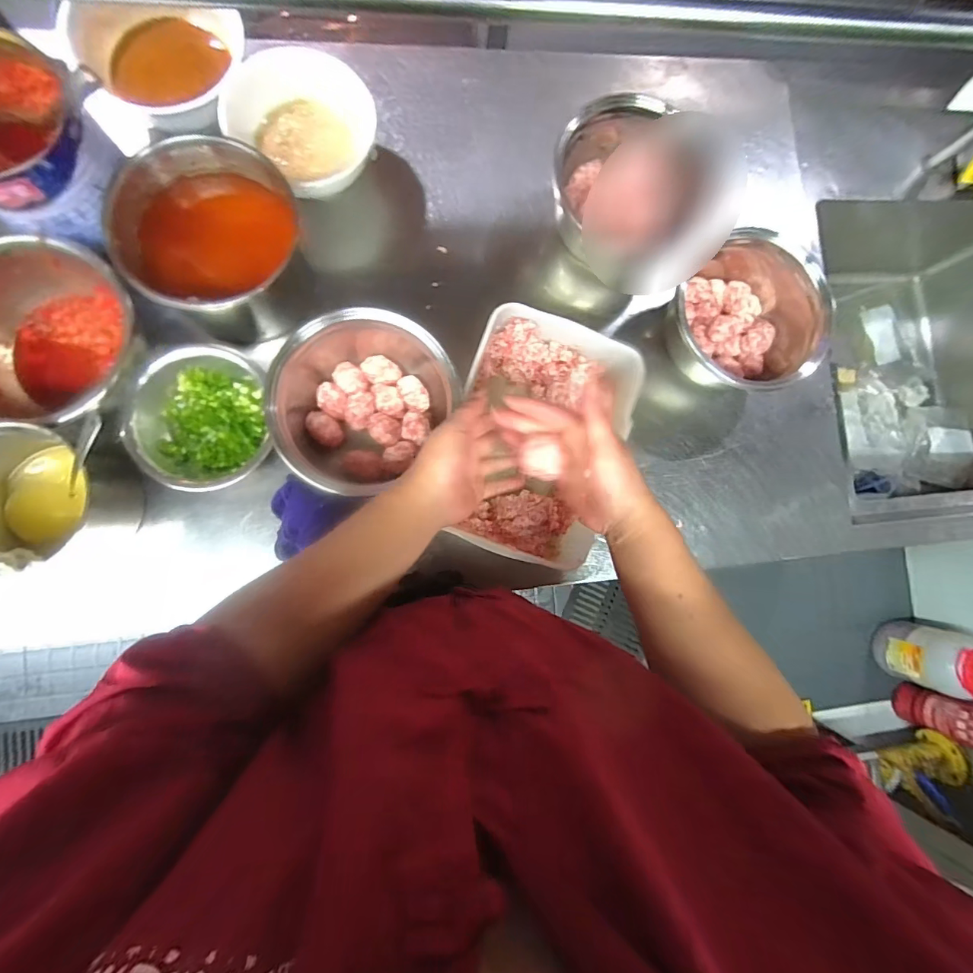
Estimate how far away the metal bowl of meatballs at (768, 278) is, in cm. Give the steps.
Endpoints: (666, 314), (831, 313)
Actual span: about 22.8 cm
Span in pixels = sqrt((831 - 666)^2 + (314 - 313)^2) = 165 px
Focal length: about 460 px
Distance from the camera = focal length * actual span / span in pixels = 460 * 22.8 / 165 = 63.6 cm
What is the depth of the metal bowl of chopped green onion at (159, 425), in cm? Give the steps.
Endpoints: (119, 433), (268, 433)
Actual span: about 18.4 cm
Span in pixels = 268 - 119 = 149 px
Distance from the camera = focal length * actual span / span in pixels = 460 * 18.4 / 149 = 56.8 cm
